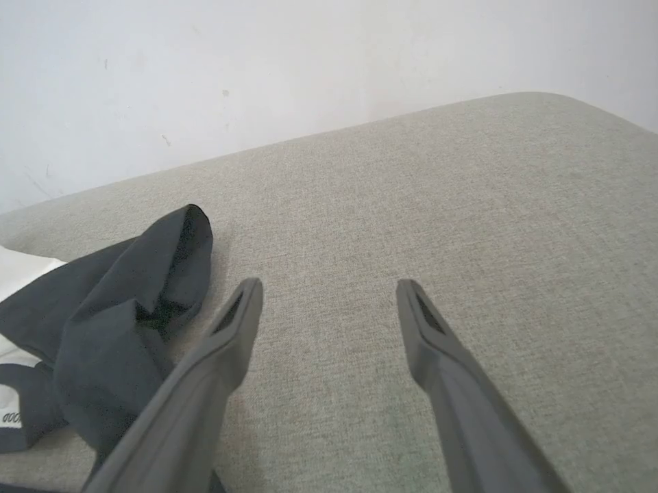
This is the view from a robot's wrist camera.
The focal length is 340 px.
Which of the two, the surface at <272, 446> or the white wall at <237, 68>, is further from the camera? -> The white wall at <237, 68>
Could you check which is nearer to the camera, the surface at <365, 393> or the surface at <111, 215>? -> The surface at <365, 393>
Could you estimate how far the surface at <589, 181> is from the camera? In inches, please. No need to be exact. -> ~9 inches
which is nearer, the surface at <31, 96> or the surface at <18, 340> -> The surface at <18, 340>
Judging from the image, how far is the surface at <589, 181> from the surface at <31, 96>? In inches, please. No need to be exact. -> ~28 inches
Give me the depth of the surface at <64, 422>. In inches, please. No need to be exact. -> ~7 inches
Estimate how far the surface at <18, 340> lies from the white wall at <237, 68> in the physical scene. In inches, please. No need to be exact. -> ~17 inches
